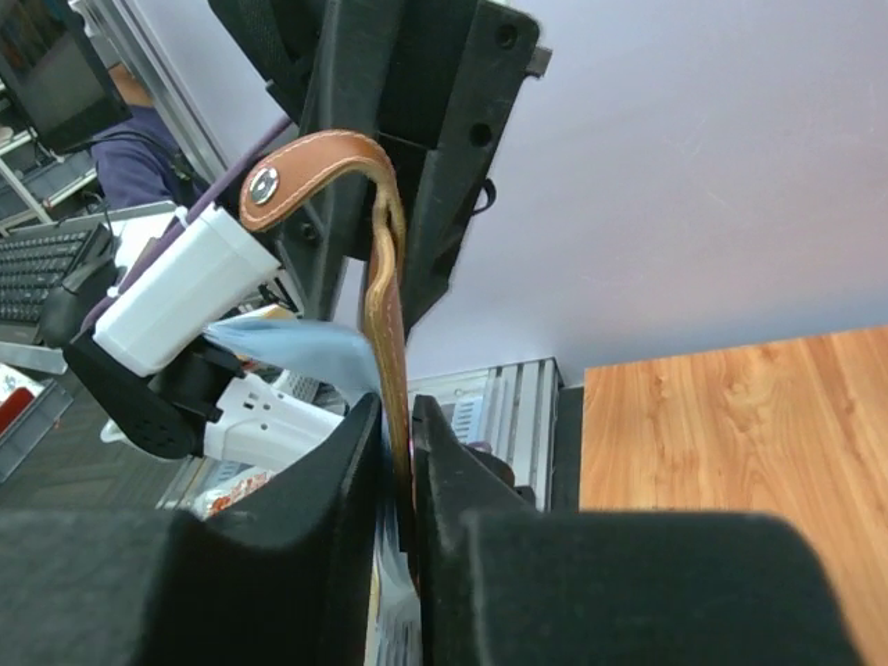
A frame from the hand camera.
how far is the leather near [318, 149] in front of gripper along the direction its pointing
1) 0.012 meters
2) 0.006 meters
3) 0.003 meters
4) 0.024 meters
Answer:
4
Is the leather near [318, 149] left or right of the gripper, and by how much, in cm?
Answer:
Left: 1.6 centimeters
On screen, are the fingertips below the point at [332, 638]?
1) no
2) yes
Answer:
1
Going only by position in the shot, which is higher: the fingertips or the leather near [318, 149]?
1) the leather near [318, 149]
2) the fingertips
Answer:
1
